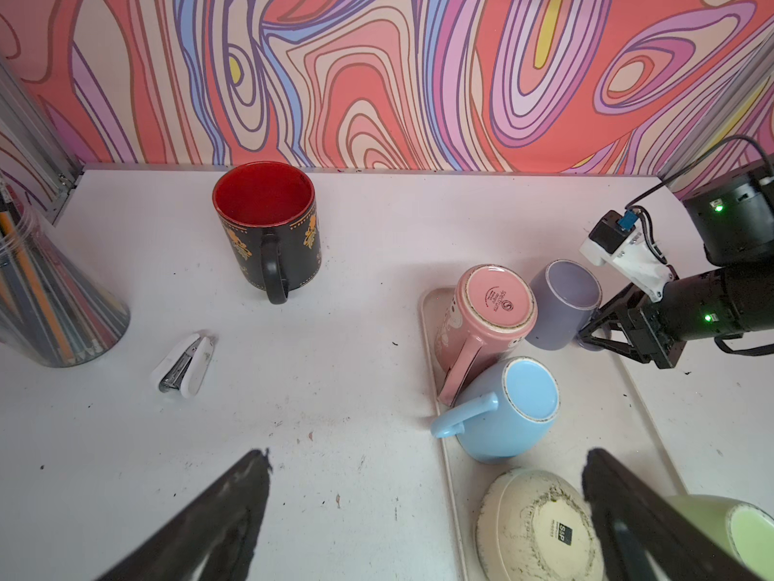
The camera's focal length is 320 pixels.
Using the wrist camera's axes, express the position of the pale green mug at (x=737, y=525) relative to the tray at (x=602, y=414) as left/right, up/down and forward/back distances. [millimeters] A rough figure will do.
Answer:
30 millimeters right, 29 millimeters down, 145 millimeters back
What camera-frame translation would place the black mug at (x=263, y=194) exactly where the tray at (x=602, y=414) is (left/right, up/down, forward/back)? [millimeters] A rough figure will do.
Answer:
425 millimeters right, 257 millimeters down, 6 millimeters back
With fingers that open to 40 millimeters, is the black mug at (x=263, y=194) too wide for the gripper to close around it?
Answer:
yes
